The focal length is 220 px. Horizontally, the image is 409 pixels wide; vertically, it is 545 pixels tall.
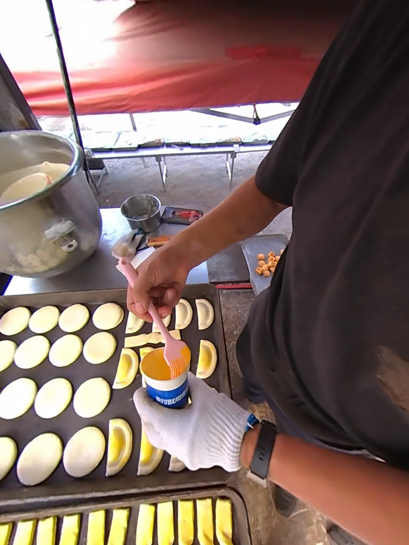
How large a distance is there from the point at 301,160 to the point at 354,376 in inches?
9.63

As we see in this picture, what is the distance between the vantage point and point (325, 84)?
22.1 centimetres

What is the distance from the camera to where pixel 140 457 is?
1.337 ft

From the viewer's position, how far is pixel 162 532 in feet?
1.16

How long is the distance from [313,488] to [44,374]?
0.54m

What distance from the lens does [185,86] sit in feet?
3.31

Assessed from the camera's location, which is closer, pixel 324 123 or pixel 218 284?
pixel 324 123

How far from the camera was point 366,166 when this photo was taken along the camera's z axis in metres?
0.17

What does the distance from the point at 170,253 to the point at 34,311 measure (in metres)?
0.49

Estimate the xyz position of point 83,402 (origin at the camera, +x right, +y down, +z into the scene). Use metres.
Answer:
(-0.254, 0.271, 0.455)

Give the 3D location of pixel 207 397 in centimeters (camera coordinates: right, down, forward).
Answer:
(0.4, 17.6, 30.8)

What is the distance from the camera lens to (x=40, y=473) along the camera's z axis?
391 mm

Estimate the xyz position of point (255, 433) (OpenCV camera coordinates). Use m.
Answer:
(0.064, 0.200, 0.271)

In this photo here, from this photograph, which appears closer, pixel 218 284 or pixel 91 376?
pixel 91 376

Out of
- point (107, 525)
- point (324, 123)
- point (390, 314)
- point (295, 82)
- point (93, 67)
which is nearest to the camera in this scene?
point (390, 314)

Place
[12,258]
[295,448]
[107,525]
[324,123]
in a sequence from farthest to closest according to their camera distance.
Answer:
[12,258], [107,525], [295,448], [324,123]

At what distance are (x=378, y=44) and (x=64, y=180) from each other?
1.649 ft

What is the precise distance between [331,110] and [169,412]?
0.40 metres

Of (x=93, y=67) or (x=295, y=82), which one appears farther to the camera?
(x=295, y=82)

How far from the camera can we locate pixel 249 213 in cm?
39.5

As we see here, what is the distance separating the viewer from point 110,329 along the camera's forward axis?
0.56 meters

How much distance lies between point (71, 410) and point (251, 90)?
145.8cm

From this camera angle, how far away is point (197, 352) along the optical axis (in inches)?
20.66
